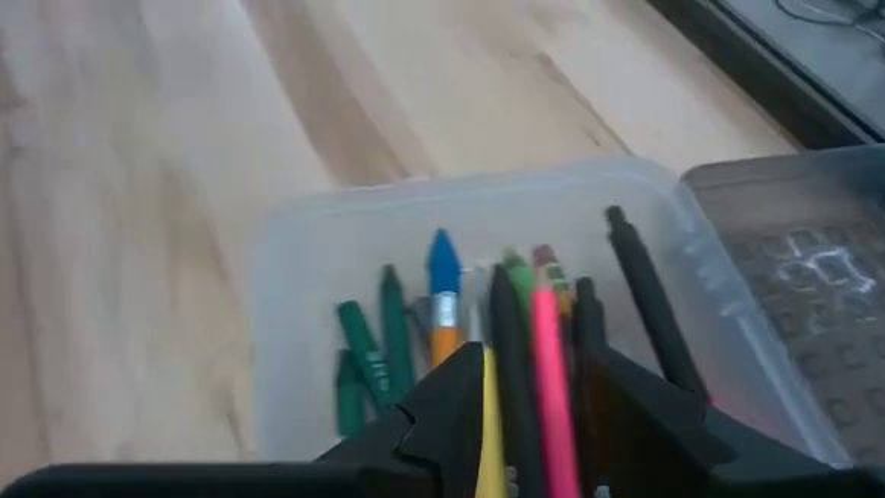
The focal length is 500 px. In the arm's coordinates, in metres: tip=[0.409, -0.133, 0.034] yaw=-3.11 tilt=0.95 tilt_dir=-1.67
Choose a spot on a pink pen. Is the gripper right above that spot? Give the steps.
Pink pen: at (544, 379)
Where the gripper would land: (515, 395)
Gap right in the picture ≈ 0.007 m
Gap up in the picture ≈ 0.004 m
Picture right, in the arm's axes = (cos(yaw), sin(yaw)) = (cos(-3.11), sin(-3.11)) = (-1.000, -0.032)
Picture up, in the arm's axes = (-sin(yaw), cos(yaw)) = (0.032, -1.000)
Move = gap right · picture right + gap up · picture up = 0.007 · (-1.000, -0.032) + 0.004 · (0.032, -1.000) = (-0.007, -0.004) m
Target = tip + move = (0.409, -0.133) + (-0.007, -0.004) = (0.402, -0.137) m
Distance to move = √((-0.007)² + (-0.004)²) = 0.008 m
Lined up (within 0.02 m)? 0.008 < 0.02, so yes
